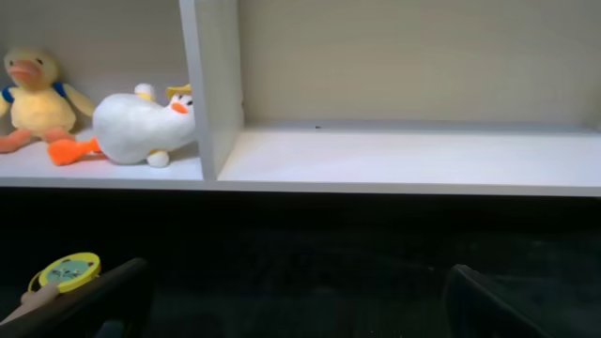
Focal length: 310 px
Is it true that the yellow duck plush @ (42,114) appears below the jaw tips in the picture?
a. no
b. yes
a

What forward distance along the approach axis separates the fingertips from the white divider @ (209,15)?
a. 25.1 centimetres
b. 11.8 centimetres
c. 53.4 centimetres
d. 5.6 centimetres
a

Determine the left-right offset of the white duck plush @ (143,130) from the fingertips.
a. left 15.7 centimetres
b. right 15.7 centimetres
a

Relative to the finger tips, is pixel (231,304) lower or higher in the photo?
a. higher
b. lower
b

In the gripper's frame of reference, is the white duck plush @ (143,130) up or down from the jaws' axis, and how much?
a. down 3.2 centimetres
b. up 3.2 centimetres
a

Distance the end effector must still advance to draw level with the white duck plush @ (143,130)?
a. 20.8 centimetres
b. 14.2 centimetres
a

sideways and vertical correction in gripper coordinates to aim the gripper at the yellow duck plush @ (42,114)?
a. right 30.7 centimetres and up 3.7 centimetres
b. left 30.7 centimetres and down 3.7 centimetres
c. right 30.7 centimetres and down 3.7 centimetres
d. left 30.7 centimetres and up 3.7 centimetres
b

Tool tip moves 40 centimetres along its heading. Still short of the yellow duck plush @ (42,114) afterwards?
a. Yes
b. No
b

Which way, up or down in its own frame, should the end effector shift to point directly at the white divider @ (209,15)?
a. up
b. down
a

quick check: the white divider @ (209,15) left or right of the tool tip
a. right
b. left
b

